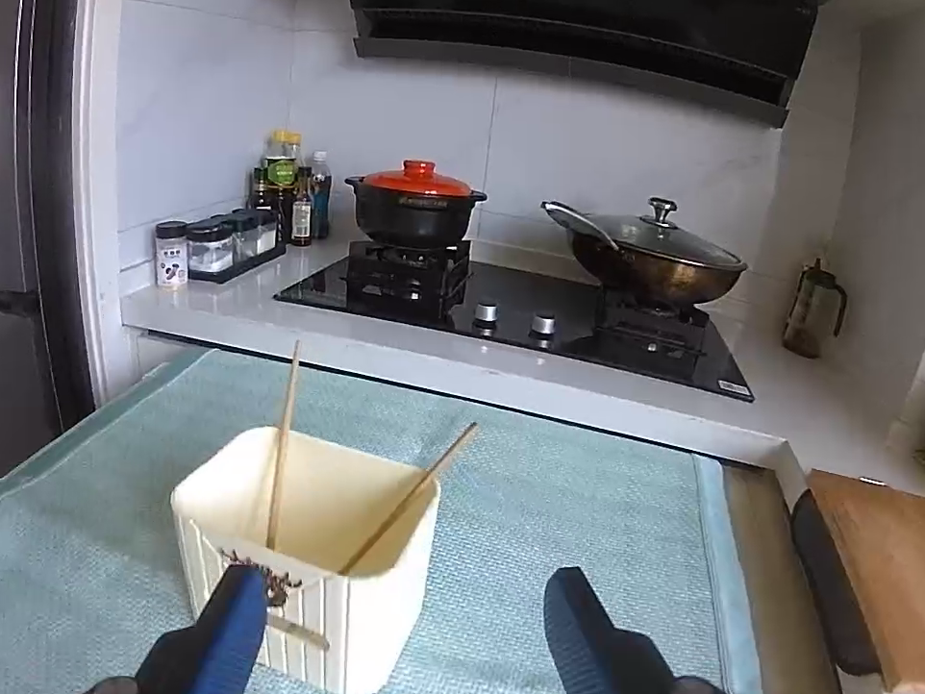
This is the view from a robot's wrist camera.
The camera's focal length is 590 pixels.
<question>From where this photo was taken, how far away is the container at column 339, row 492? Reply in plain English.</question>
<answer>The camera is separated from the container at column 339, row 492 by 45.8 cm.</answer>
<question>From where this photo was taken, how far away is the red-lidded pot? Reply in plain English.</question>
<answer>The camera is separated from the red-lidded pot by 94.7 cm.</answer>
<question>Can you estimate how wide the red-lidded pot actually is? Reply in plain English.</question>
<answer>The real width of the red-lidded pot is roughly 21.7 cm.</answer>
